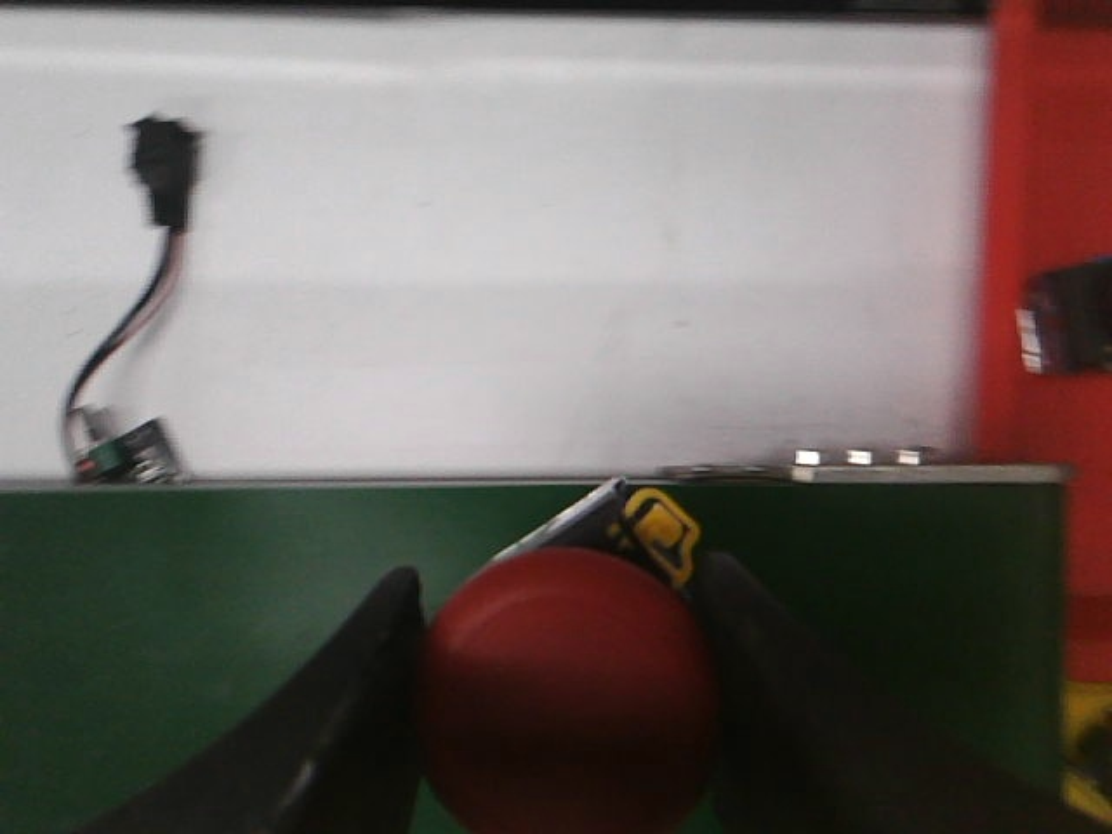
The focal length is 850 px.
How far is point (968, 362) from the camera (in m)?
0.310
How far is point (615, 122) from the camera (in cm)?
32.4
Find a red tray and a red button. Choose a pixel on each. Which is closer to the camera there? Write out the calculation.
Red tray: pixel (1045, 226), depth ~ 30.9 cm
Red button: pixel (567, 690), depth ~ 9.0 cm
Comparison: 9.0 < 30.9
Closer to the camera: red button
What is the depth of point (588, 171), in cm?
32.3
